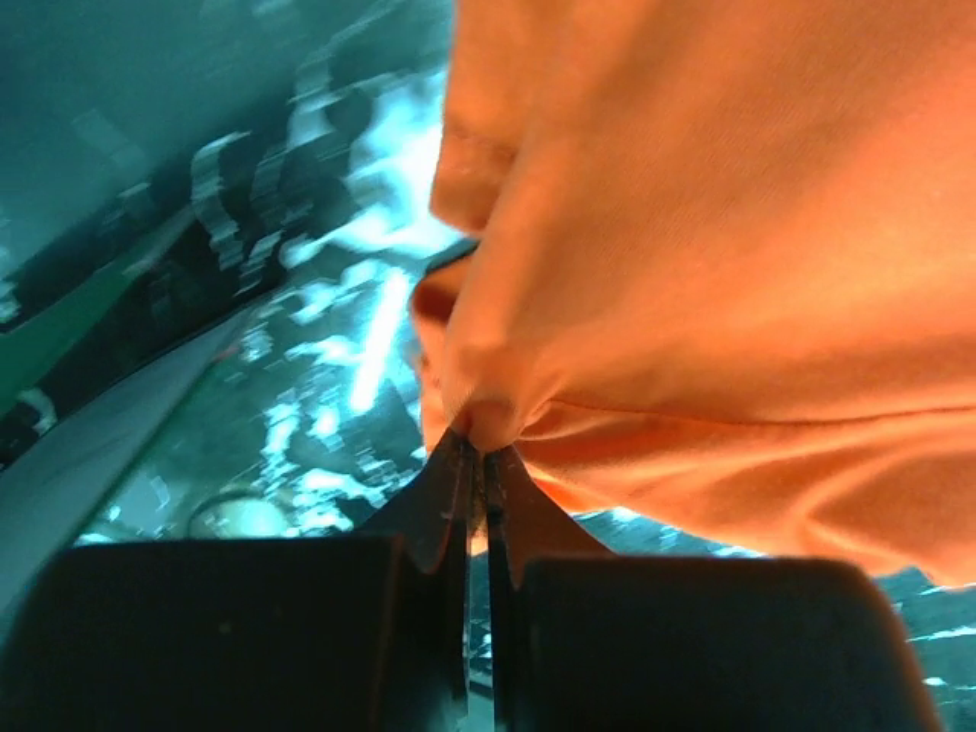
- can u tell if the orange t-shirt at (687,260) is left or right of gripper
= right
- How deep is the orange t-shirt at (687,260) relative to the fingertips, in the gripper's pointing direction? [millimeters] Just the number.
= 10
